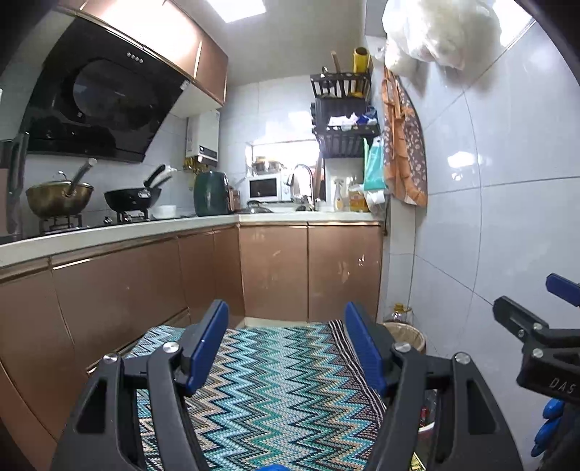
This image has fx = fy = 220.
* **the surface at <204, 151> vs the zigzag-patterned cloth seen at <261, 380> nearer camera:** The zigzag-patterned cloth seen at <261, 380>
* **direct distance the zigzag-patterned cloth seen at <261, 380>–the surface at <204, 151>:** 1.78 meters
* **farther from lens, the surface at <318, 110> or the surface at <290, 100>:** The surface at <290, 100>
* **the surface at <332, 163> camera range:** 1.79 meters
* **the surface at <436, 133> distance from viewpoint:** 0.65 meters
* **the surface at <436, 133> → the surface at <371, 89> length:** 0.75 meters
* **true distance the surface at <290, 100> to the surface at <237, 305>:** 1.85 meters
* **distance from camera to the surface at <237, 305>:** 1.42 meters
